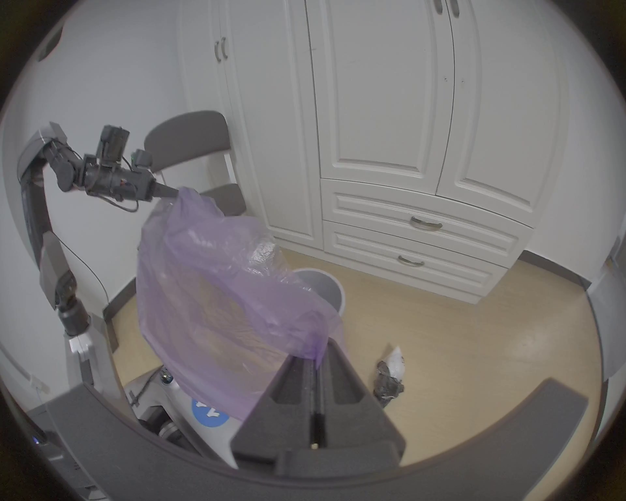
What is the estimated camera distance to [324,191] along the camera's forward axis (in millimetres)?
629

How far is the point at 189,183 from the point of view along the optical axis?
32.83 inches

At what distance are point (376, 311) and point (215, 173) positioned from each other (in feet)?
3.667

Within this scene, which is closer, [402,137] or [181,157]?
[402,137]

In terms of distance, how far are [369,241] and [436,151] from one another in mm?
410

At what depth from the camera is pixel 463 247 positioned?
480mm

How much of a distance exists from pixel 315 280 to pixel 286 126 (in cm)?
55.8

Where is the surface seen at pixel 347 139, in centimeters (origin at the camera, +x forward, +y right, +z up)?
(47.0, 11.0, 35.1)

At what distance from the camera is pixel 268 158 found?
64.5 centimetres

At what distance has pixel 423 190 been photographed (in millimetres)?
454

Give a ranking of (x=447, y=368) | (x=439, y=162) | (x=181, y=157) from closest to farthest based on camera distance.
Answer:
1. (x=439, y=162)
2. (x=447, y=368)
3. (x=181, y=157)

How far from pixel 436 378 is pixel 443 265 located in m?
0.424

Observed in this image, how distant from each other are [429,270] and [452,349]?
33.3 cm

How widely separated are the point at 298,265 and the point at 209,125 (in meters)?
0.789

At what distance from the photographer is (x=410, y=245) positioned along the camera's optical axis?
59.3 cm

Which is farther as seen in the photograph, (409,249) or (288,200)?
(288,200)

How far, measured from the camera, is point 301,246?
3.005 feet

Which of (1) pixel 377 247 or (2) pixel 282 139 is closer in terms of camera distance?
(2) pixel 282 139

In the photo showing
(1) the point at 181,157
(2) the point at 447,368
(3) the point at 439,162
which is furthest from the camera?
(1) the point at 181,157

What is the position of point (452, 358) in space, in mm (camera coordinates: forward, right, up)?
(454, 526, -402)

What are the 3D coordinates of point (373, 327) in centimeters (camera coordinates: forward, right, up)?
(60.5, 23.5, -29.7)

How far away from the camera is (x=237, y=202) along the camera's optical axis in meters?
0.532

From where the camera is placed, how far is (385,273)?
0.748m
